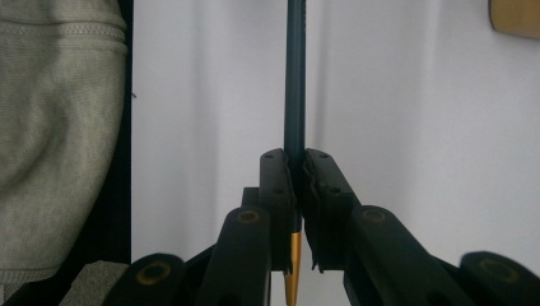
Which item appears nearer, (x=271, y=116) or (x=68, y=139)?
(x=271, y=116)

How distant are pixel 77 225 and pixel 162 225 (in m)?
0.093

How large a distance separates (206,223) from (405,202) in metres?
0.150

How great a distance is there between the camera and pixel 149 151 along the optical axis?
0.194 metres

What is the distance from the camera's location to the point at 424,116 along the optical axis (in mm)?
203

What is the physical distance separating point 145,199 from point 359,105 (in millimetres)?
168

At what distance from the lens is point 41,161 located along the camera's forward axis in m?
0.211

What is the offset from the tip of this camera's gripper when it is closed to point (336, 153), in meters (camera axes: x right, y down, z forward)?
(0.040, -0.006, 0.090)

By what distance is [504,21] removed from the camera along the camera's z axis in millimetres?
187

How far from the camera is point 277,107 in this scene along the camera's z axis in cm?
19.5

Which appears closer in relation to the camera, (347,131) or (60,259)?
(347,131)

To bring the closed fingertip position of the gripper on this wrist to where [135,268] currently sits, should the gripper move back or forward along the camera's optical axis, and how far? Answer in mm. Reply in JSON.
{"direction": "back", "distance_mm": 58}

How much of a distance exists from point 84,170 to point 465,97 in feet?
0.992

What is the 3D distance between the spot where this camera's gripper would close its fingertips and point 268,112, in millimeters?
90

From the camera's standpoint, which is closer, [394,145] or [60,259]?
[394,145]

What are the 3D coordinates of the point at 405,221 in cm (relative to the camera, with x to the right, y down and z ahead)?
(10.5, 5.3, 21.2)

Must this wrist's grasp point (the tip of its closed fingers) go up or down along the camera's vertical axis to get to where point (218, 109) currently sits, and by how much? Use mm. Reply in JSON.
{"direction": "up", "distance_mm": 37}

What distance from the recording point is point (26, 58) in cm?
19.9

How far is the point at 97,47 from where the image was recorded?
8.23 inches

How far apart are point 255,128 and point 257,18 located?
7.4cm

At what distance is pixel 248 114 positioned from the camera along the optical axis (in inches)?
7.66

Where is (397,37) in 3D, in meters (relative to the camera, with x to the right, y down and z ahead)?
(0.091, -0.081, 0.194)

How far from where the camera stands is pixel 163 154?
0.639 ft

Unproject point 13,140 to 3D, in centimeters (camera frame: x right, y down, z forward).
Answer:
(-17.6, -0.8, 18.9)

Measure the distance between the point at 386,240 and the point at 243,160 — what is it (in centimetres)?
14.6
